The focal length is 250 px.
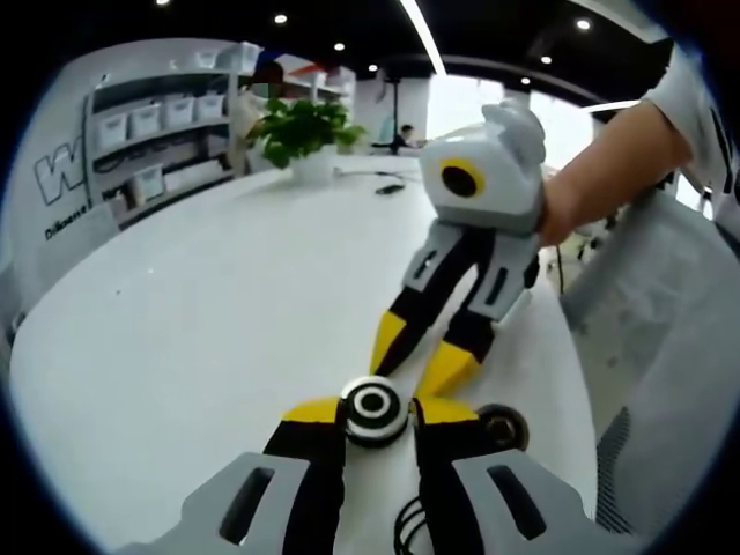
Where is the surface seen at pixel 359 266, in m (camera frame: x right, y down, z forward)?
(-0.020, -0.019, 0.288)

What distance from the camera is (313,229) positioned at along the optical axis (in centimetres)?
38.8

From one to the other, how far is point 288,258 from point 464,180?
242mm

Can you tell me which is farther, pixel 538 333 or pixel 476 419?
pixel 538 333

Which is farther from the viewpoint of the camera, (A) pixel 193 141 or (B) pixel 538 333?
(A) pixel 193 141

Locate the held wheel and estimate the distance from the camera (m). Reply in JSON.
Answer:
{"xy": [374, 411], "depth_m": 0.122}

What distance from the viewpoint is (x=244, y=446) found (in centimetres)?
11.0

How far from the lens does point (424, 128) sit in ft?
13.13

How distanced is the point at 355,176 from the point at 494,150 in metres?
0.80

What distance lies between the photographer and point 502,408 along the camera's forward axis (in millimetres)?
120

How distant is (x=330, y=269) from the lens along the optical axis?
28.1cm

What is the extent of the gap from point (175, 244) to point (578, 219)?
0.62 m

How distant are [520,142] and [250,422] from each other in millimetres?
238

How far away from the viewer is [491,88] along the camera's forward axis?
3334mm

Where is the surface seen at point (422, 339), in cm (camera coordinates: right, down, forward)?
(3.8, 4.6, 19.3)

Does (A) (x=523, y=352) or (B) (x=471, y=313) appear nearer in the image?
(B) (x=471, y=313)

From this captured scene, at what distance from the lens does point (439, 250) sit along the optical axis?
0.570 ft

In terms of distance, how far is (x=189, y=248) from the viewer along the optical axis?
0.34 metres
